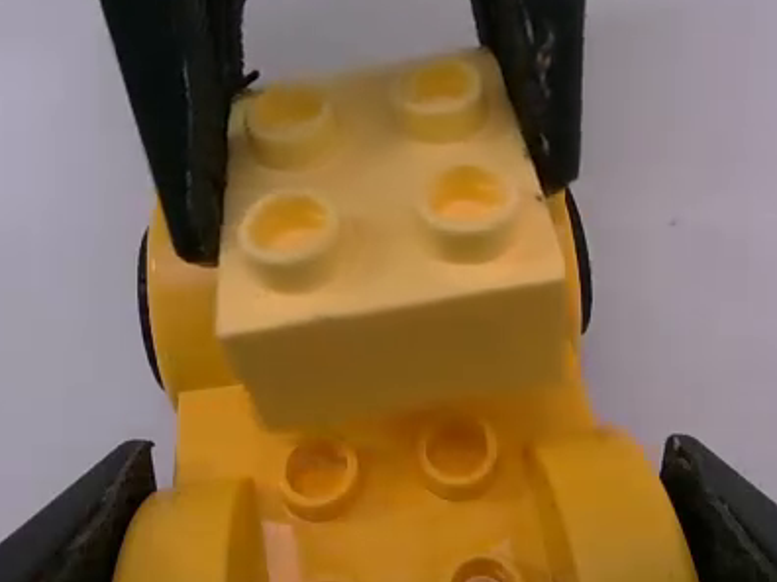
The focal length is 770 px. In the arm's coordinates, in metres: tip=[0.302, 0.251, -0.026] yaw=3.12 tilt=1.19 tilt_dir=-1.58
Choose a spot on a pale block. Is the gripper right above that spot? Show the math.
Pale block: at (391, 338)
Spot straight below the gripper: (416, 484)
Gap right in the image ≈ -0.001 m
Gap up in the image ≈ 0.002 m
Image right, in the arm's axes = (cos(yaw), sin(yaw)) = (cos(3.12), sin(3.12)) = (-1.000, 0.022)
Image up, in the arm's axes = (-sin(yaw), cos(yaw)) = (-0.022, -1.000)
Move = gap right · image right + gap up · image up = -0.001 · (-1.000, 0.022) + 0.002 · (-0.022, -1.000) = (0.001, -0.002) m
Target = tip + move = (0.302, 0.251) + (0.001, -0.002) = (0.303, 0.249) m
Length of the move = √(0.001² + (-0.002)²) = 0.002 m
Lined up (within 0.02 m)? 0.002 < 0.02, so yes
